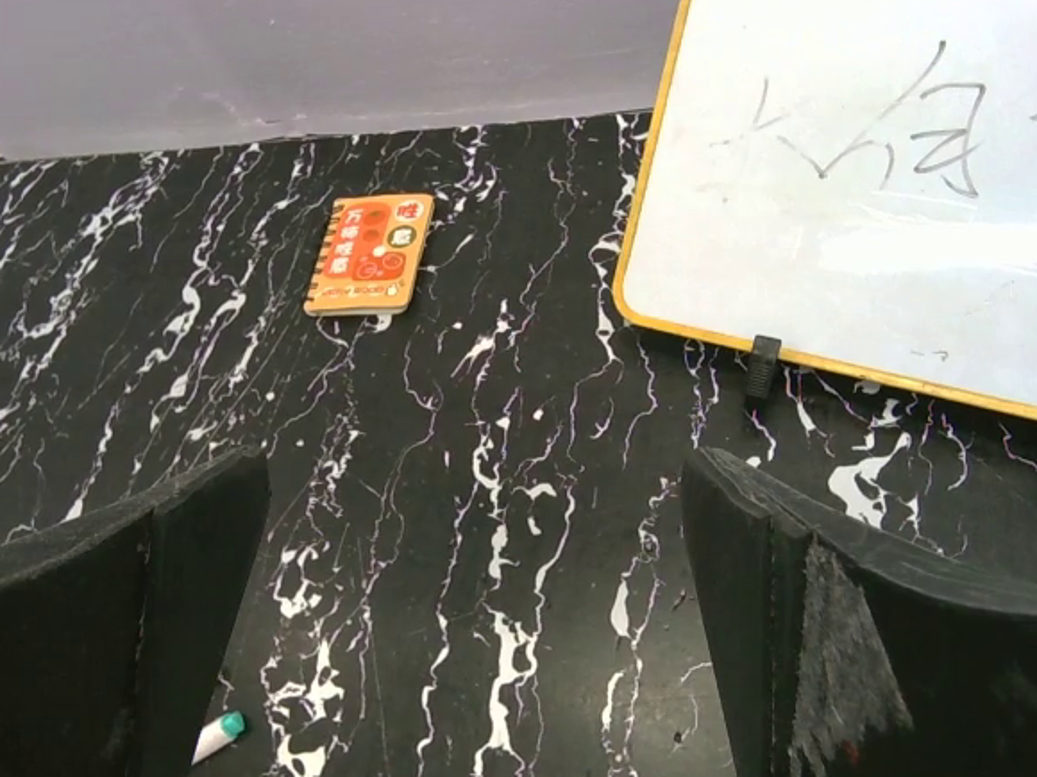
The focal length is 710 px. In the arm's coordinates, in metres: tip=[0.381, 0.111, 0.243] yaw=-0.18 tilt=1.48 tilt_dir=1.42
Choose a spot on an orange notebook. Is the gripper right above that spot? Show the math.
Orange notebook: at (370, 254)
Where the gripper would land: (621, 670)
Error right in the image ~ -0.147 m
Error up in the image ~ 0.286 m
Image right, in the arm's axes = (cos(yaw), sin(yaw)) = (cos(-0.18), sin(-0.18)) = (0.984, -0.179)
Image up, in the arm's axes = (-sin(yaw), cos(yaw)) = (0.179, 0.984)
Move = error right * image right + error up * image up = -0.147 * (0.984, -0.179) + 0.286 * (0.179, 0.984) = (-0.093, 0.308) m
Target = tip + move = (0.381, 0.111) + (-0.093, 0.308) = (0.288, 0.419) m
Distance to move = sqrt((-0.093)**2 + 0.308**2) = 0.322 m
Lined up (within 0.02 m)? 0.322 >= 0.02, so no
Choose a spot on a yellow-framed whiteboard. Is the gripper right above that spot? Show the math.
Yellow-framed whiteboard: at (868, 159)
Where the gripper would land: (621, 670)
Error right in the image ~ 0.156 m
Error up in the image ~ 0.206 m
Image right, in the arm's axes = (cos(yaw), sin(yaw)) = (cos(-0.18), sin(-0.18)) = (0.984, -0.179)
Image up, in the arm's axes = (-sin(yaw), cos(yaw)) = (0.179, 0.984)
Move = error right * image right + error up * image up = 0.156 * (0.984, -0.179) + 0.206 * (0.179, 0.984) = (0.190, 0.175) m
Target = tip + move = (0.381, 0.111) + (0.190, 0.175) = (0.571, 0.286) m
Distance to move = sqrt(0.190**2 + 0.175**2) = 0.258 m
Lined up (within 0.02 m)? 0.258 >= 0.02, so no
